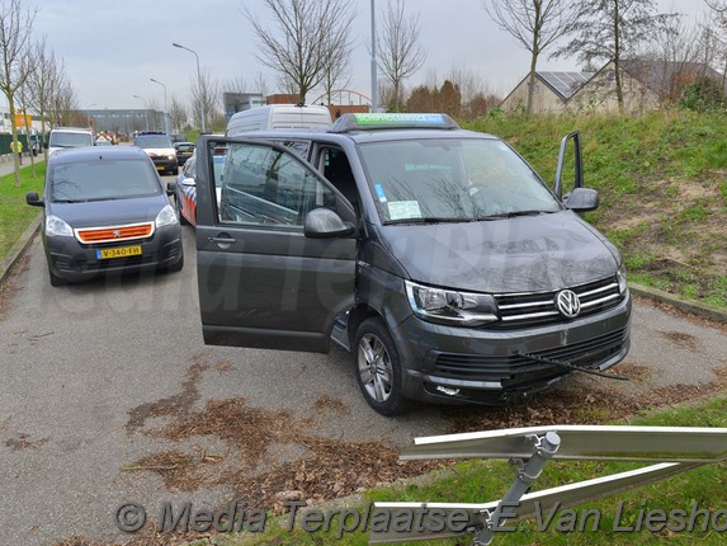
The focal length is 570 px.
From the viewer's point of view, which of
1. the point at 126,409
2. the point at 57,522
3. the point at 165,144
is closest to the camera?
the point at 57,522

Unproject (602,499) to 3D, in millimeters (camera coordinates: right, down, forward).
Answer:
(1178, 1119, 2821)

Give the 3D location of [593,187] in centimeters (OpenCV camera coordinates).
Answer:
(424, -158, 1048)

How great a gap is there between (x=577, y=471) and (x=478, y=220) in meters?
1.79

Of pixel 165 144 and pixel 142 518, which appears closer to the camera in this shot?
pixel 142 518

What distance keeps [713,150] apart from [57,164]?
10.7m

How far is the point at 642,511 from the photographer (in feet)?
9.28

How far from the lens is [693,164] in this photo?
9.65 metres

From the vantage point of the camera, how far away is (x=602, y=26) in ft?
66.7

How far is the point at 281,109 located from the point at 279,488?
32.6 ft

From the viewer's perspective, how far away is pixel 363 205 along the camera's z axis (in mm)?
4104

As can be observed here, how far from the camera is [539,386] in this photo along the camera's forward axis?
3577 mm

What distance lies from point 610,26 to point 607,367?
20433 mm

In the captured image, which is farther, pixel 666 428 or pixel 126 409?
pixel 126 409

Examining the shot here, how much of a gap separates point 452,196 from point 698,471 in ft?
7.67

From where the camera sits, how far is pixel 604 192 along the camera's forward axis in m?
10.2

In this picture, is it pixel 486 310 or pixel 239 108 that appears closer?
pixel 486 310

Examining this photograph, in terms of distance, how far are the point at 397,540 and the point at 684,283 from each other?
18.7 feet

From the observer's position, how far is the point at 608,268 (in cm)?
383

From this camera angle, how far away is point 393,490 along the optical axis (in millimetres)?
3071

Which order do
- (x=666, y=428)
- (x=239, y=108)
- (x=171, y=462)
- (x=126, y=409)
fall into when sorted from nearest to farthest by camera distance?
(x=666, y=428)
(x=171, y=462)
(x=126, y=409)
(x=239, y=108)

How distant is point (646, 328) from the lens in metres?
5.70

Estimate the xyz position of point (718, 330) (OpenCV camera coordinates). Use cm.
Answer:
(348, 56, 557)
